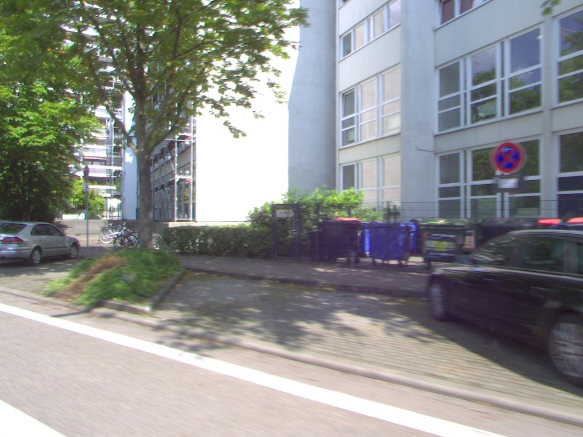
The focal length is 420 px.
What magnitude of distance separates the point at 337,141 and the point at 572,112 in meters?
12.0

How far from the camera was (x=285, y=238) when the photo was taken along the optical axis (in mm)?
15391

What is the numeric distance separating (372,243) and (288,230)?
390cm

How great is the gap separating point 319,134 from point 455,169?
8.22 meters

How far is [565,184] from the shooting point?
12.7 m

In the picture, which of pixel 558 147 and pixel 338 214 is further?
pixel 338 214

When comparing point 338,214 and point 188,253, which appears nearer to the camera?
point 338,214

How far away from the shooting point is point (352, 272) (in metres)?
11.8

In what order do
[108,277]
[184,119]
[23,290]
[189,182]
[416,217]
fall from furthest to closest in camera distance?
[189,182] → [416,217] → [184,119] → [23,290] → [108,277]

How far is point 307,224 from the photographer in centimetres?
1568

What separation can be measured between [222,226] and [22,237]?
721 centimetres

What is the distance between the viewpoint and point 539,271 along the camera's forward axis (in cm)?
468

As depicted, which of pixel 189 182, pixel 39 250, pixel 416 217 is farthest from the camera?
pixel 189 182

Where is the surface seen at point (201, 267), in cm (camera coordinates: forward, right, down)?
(1344, -275, 147)

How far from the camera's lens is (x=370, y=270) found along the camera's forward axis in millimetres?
11935

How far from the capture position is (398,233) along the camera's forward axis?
39.5 feet

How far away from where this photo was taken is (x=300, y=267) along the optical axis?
13.1m

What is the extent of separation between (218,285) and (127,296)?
2888 millimetres

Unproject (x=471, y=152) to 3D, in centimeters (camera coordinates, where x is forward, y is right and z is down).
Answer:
(1626, 730, -255)

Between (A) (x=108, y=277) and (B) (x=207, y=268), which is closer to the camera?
(A) (x=108, y=277)

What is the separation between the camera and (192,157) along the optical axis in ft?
69.7

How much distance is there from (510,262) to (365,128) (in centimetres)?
1899

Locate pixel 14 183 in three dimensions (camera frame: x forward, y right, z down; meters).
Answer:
(26.54, -16.06, -1.95)
